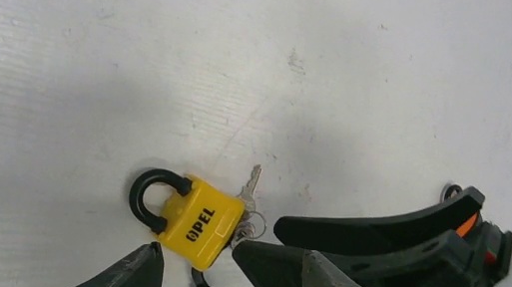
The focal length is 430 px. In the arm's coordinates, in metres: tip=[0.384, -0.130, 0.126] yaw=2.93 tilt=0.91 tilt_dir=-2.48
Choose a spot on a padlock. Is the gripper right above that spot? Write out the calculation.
Padlock: pixel (193, 226)
Where the gripper would land: (103, 199)
Gap right in the picture ≈ 0.041 m
Gap up in the picture ≈ -0.018 m
Picture right, in the arm's axes = (cos(yaw), sin(yaw)) = (cos(2.93), sin(2.93)) = (-0.978, 0.210)
Picture up, in the arm's axes = (-sin(yaw), cos(yaw)) = (-0.210, -0.978)
Move = gap right × picture right + gap up × picture up = 0.041 × (-0.978, 0.210) + (-0.018) × (-0.210, -0.978) = (-0.036, 0.026) m
Goal = tip + move = (0.384, -0.130) + (-0.036, 0.026) = (0.348, -0.104) m
Length of the move = √((-0.036)² + 0.026²) = 0.044 m
Lined up (within 0.02 m)? 0.044 ≥ 0.02, so no
